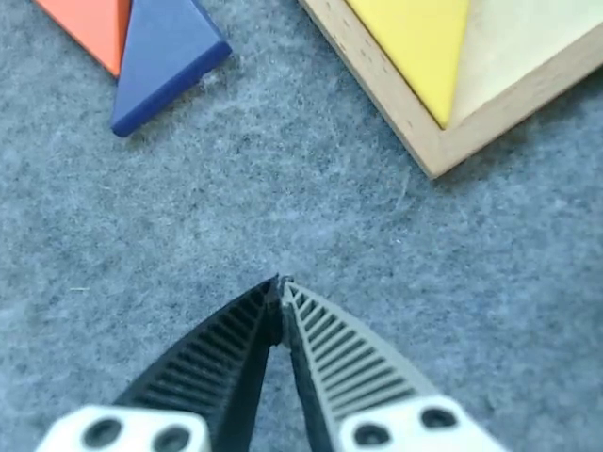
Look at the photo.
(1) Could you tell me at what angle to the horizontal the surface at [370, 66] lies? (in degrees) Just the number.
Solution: 1
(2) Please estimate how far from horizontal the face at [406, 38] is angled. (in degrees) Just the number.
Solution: 0
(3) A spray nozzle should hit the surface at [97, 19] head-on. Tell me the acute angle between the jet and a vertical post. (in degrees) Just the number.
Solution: 3
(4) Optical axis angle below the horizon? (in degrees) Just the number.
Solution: 80
